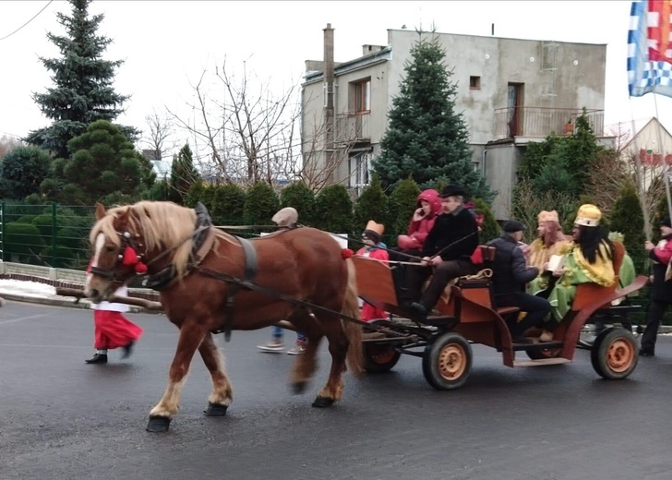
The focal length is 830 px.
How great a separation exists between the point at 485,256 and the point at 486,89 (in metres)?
24.3

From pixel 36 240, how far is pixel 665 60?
13.5 metres

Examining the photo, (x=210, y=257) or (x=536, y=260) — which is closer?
(x=210, y=257)

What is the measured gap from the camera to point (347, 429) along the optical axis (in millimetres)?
6652

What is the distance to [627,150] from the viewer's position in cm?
2758

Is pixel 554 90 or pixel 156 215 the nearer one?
pixel 156 215

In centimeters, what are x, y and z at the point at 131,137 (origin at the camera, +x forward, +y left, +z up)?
(3017, 747, 376)

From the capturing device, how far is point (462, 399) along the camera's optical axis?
7.80 metres

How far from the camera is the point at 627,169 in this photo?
1000 inches

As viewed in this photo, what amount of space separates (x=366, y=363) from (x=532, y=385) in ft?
5.77

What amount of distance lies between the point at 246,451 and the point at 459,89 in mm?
26534

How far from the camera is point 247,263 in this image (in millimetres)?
6871

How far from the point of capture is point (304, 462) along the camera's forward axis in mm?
5730

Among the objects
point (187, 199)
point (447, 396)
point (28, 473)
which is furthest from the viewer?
point (187, 199)

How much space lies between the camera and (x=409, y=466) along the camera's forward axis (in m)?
5.64

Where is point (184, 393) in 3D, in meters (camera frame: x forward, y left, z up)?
(7.91, 1.45, -1.47)

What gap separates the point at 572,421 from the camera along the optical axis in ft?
23.0

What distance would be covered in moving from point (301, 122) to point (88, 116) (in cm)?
888

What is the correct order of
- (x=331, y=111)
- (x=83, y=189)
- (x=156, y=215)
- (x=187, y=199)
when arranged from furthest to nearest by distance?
(x=331, y=111), (x=83, y=189), (x=187, y=199), (x=156, y=215)

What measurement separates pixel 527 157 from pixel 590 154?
262 cm

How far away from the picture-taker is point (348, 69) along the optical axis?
31234 mm

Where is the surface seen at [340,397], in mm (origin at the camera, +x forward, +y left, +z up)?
(7570, -38, -1442)

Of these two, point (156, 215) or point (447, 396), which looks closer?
point (156, 215)
